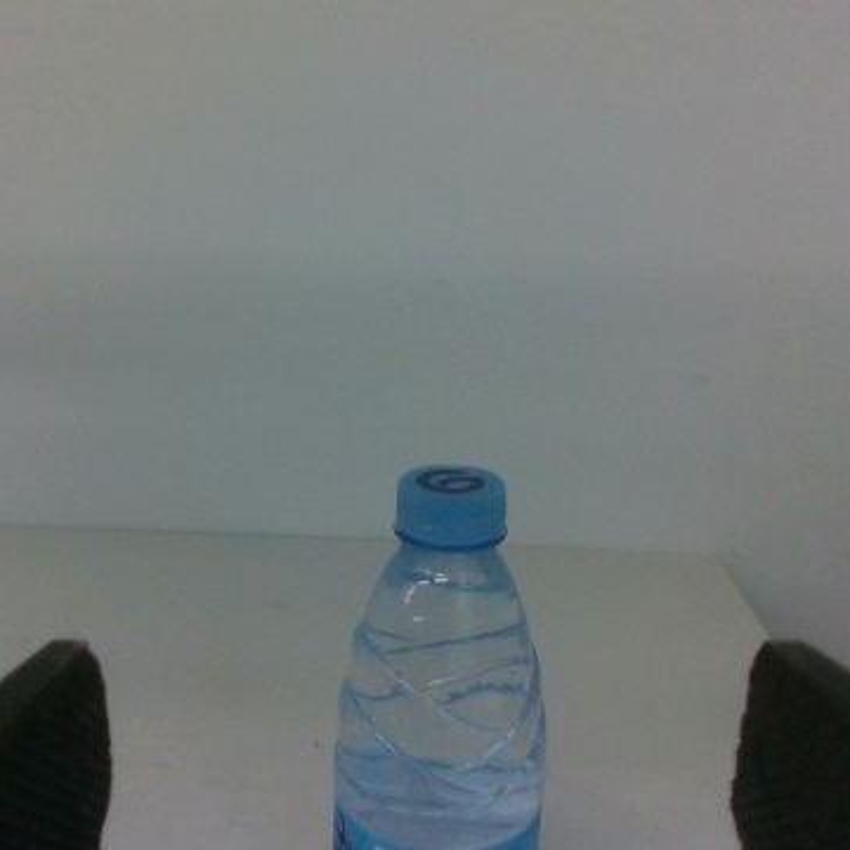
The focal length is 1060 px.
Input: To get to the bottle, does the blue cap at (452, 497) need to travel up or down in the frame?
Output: down
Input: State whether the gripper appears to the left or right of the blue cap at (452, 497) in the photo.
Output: left
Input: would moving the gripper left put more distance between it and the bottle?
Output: Yes.
